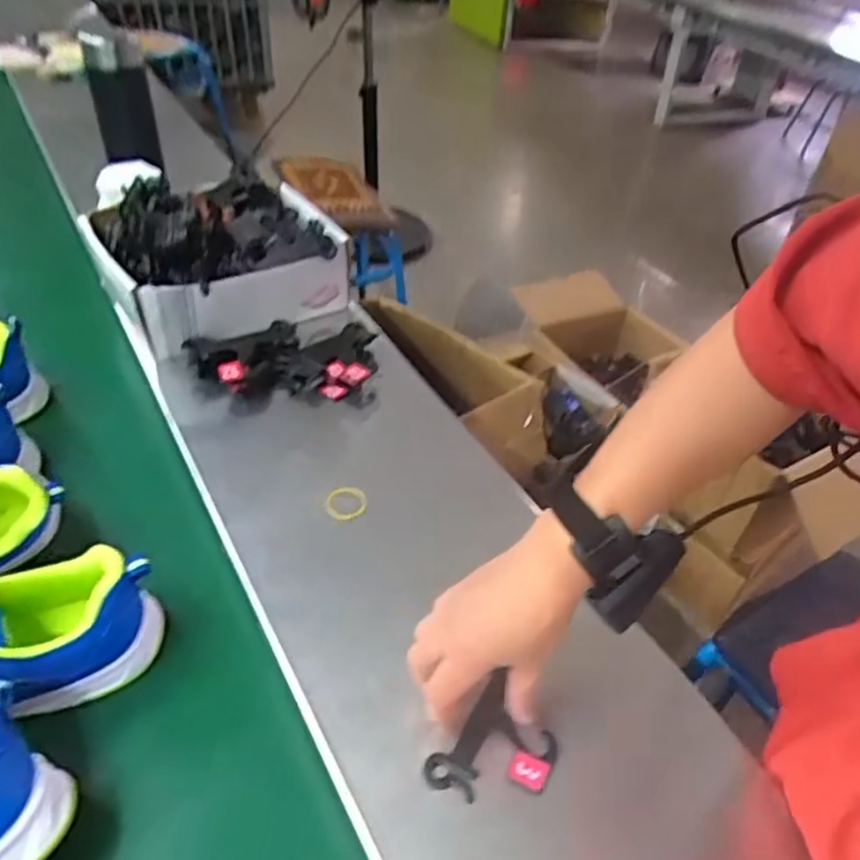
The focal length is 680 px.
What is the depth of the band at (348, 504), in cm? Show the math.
Edge pixels: (323, 504), (367, 504)
Physical span ~ 3.8 cm
Span in pixels = 367 - 323 = 44 px
Distance = focal length * physical span / span in pixels = 680 * 3.8 / 44 = 58.7 cm
